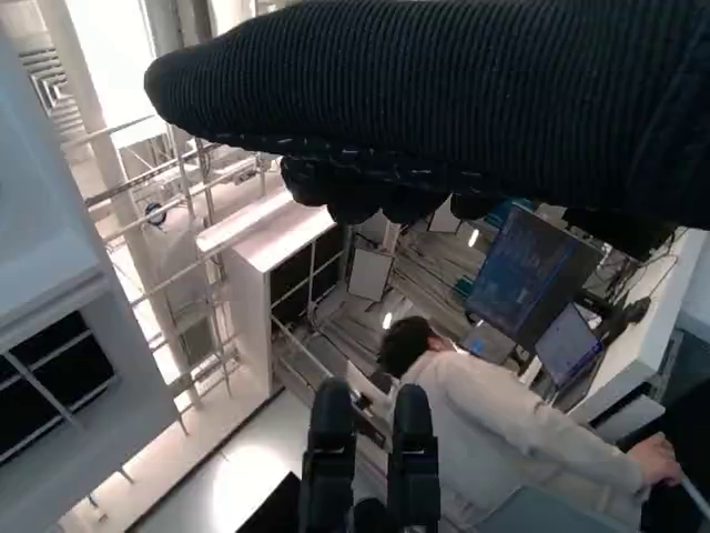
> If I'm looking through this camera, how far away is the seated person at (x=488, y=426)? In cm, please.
96.4
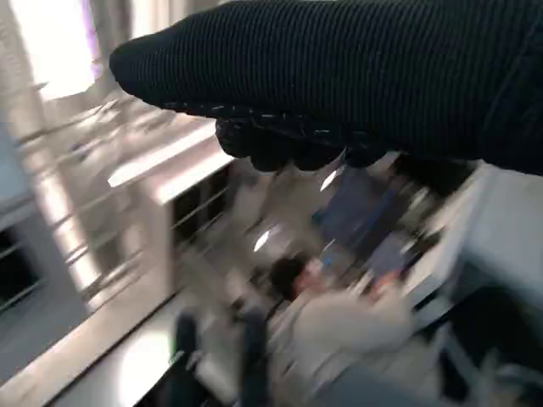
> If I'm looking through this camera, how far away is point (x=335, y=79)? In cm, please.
5.9
